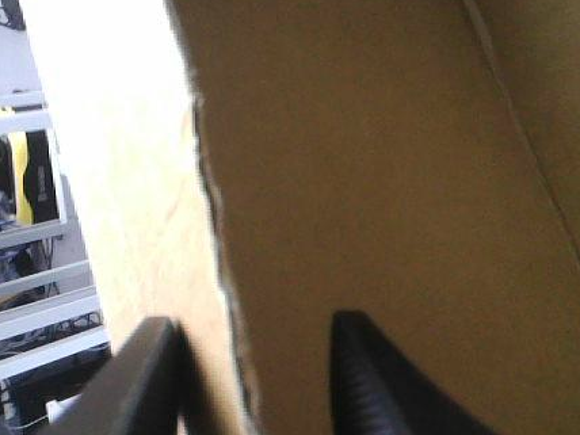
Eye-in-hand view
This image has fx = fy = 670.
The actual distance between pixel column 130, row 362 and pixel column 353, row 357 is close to 33 mm.
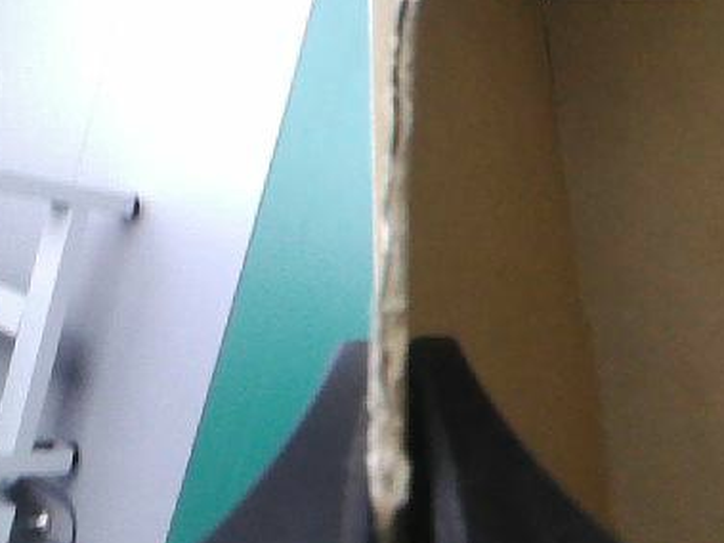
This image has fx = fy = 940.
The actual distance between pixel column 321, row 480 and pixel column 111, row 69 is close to 2191 mm.
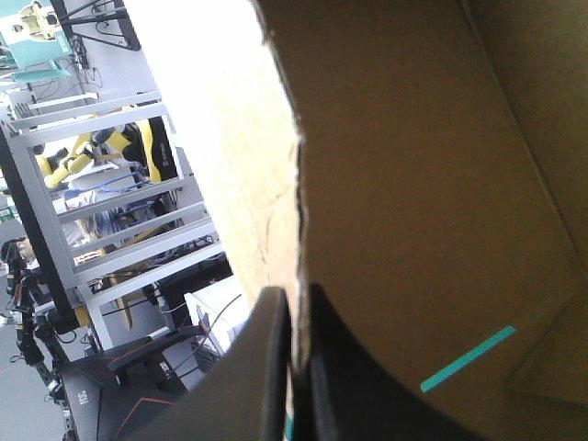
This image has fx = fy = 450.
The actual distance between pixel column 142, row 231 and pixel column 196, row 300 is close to 929 mm.
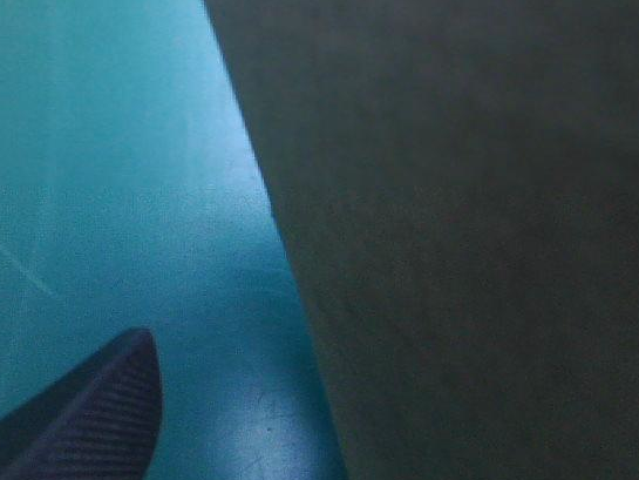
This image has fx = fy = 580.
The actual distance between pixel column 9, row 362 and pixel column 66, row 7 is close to 182 mm.
